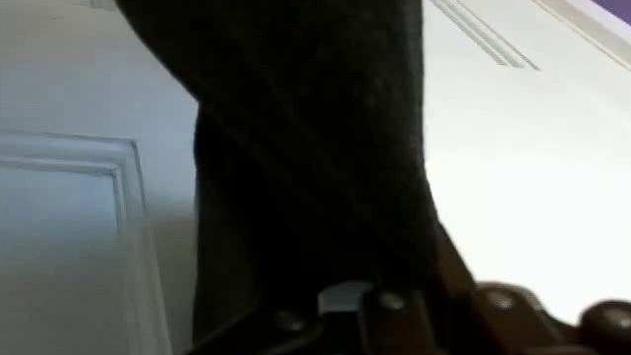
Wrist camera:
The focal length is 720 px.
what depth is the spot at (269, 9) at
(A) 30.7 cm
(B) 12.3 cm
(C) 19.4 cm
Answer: (B) 12.3 cm
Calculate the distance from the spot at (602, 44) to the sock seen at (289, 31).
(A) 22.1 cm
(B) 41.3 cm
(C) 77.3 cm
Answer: (C) 77.3 cm
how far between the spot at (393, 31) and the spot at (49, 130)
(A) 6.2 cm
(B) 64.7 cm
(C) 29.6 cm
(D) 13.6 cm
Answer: (C) 29.6 cm
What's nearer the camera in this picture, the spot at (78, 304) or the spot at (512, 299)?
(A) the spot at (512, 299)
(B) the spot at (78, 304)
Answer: (A) the spot at (512, 299)
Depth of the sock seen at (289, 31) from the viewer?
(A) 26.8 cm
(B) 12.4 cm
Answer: (B) 12.4 cm
